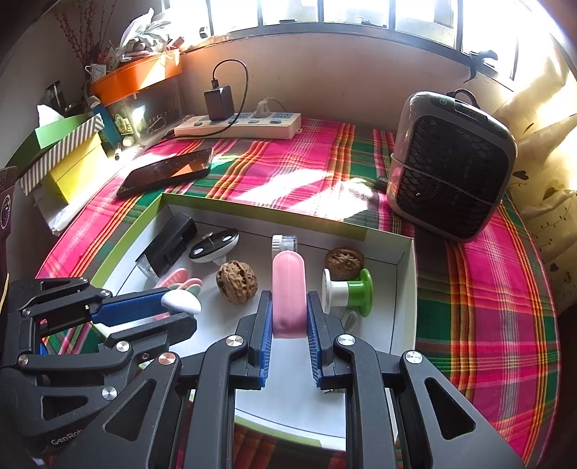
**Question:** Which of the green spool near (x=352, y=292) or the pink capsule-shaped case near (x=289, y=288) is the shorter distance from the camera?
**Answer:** pink capsule-shaped case

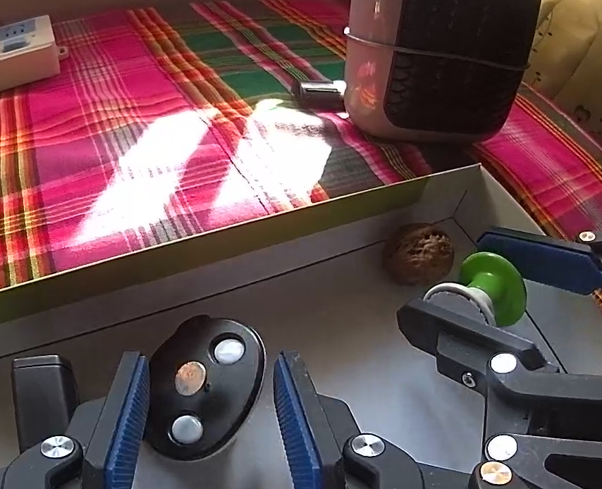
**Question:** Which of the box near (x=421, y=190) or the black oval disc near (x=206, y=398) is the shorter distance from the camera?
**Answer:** black oval disc

